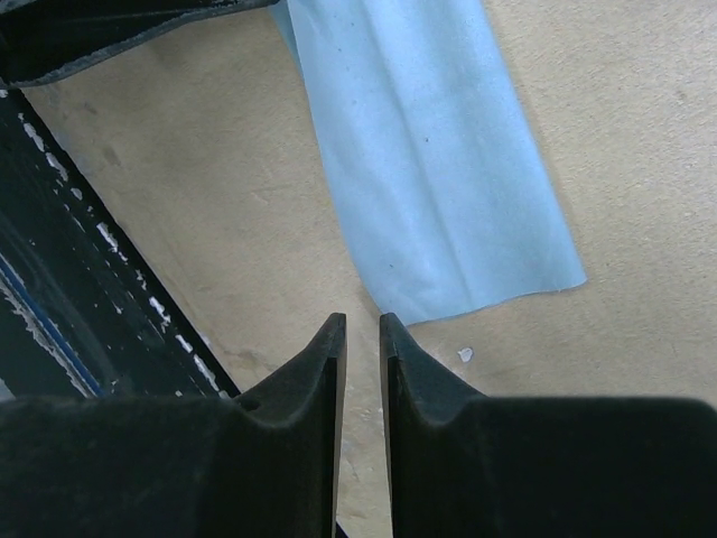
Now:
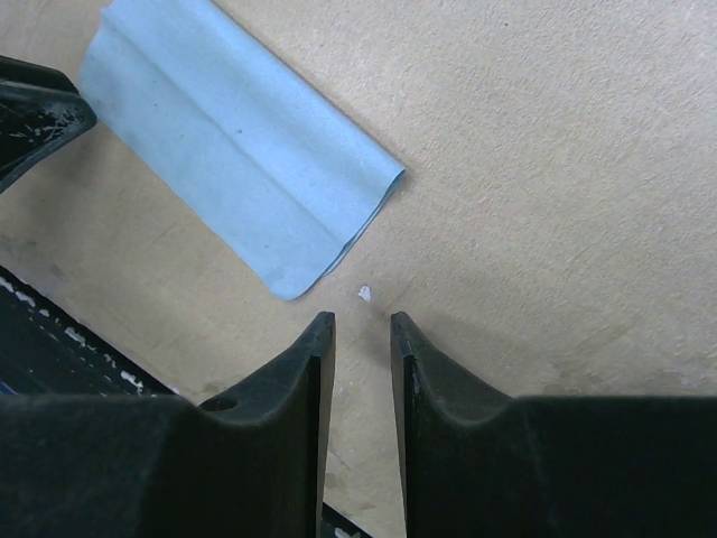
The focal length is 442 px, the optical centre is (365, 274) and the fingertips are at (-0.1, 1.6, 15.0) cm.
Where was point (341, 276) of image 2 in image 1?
[450, 329]
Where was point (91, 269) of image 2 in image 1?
[158, 176]
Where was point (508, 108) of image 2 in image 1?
[709, 272]
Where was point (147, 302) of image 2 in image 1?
[214, 244]
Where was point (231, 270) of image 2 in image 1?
[333, 265]
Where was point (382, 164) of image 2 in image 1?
[572, 267]
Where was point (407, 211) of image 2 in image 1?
[553, 307]
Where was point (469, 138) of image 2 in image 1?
[656, 279]
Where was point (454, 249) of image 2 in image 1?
[575, 361]
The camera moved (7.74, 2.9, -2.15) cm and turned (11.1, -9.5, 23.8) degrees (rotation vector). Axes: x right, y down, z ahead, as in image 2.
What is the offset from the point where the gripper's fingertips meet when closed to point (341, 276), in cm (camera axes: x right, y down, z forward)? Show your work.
In image 1: (450, 329)
Lens distortion: small
With the camera's turn undone = (450, 329) rotated by (-11.1, 9.5, -23.8) degrees = (567, 363)
Parallax in x = 567 - 341 = 226 px
Pixels from centre = 567 - 365 = 202 px
Depth = (focal length · move right - pixels from centre · move ahead) / parallax = (442 · 7.74 - 202 · (-2.15)) / 226 = (3421.08 - (-434.3)) / 226 = 3855.38 / 226 = 17.1 cm
Right of the camera = (x - centre x) · depth / focal length = (341 - 365) · 17.1 / 442 = -0.9 cm
Down from the camera = (y - centre y) · depth / focal length = (276 - 274) · 17.1 / 442 = 0.1 cm
From the fingertips = (right, down, depth) - fingertips = (-0.9, 0.1, 17.1) - (-0.1, 1.6, 15.0) = (-0.8, -1.5, 2.1) cm
Between the fingers? no
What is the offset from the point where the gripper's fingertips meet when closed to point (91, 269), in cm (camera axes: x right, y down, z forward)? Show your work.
In image 1: (158, 176)
Lens distortion: small
With the camera's turn undone = (158, 176) rotated by (-11.1, 9.5, -23.8) degrees = (238, 335)
Parallax in x = 238 - 91 = 147 px
Pixels from centre = 238 - 365 = -127 px
Depth = (focal length · move right - pixels from centre · move ahead) / parallax = (442 · 7.74 - (-127) · (-2.15)) / 147 = (3421.08 - 273.05) / 147 = 3148.03 / 147 = 21.4 cm
Right of the camera ≈ -13.5 cm
Down from the camera ≈ -0.3 cm
From the fingertips = (right, down, depth) - fingertips = (-13.5, -0.3, 21.4) - (-0.1, 1.6, 15.0) = (-13.4, -1.9, 6.4) cm
Between the fingers? no
